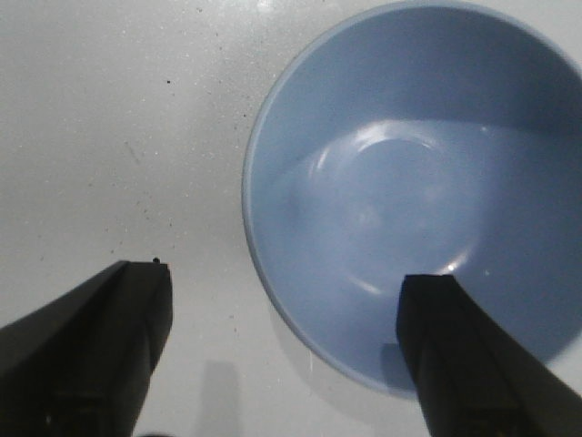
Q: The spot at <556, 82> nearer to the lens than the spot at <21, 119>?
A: yep
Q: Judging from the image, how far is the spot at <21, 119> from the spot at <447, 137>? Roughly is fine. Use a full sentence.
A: The straight-line distance between the spot at <21, 119> and the spot at <447, 137> is 0.20 metres.
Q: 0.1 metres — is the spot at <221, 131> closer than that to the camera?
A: nope
